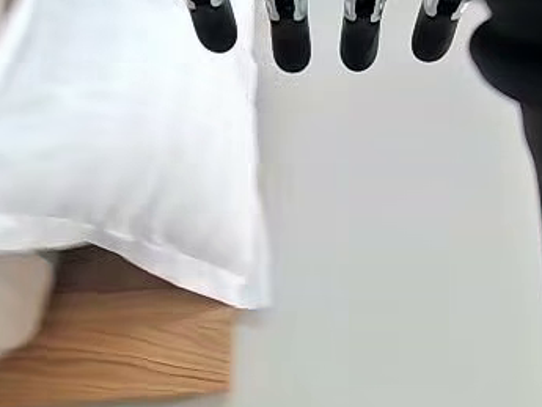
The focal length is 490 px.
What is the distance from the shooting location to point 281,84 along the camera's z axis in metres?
0.80

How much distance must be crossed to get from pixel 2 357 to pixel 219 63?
401mm

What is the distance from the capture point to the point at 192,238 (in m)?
0.59

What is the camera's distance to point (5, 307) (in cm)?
52.7

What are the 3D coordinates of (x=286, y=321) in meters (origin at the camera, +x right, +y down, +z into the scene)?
(0.022, 0.149, 0.641)

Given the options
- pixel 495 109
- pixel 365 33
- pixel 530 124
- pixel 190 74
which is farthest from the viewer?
pixel 495 109

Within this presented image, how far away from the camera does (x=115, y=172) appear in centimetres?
50.4

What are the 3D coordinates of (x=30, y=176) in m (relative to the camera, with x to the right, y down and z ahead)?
(-0.197, -0.024, 0.455)

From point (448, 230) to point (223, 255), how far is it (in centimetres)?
31.7

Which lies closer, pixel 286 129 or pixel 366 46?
pixel 366 46

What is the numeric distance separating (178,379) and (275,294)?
14.5 centimetres

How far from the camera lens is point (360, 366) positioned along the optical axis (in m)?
0.61

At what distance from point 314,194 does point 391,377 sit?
0.27 metres

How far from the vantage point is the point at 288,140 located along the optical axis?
2.456ft

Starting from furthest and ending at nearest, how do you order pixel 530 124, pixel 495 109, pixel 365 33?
pixel 495 109 → pixel 365 33 → pixel 530 124

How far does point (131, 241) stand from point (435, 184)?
42.7 centimetres

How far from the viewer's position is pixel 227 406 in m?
0.61

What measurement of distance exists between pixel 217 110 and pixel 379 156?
264mm

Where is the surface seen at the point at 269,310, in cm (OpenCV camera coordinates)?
(0.0, 13.5, 64.8)

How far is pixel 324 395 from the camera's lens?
60.6 cm

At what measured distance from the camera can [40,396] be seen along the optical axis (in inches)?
23.14

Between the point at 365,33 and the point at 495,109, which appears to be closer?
the point at 365,33

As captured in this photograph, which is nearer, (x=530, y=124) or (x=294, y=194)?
(x=530, y=124)
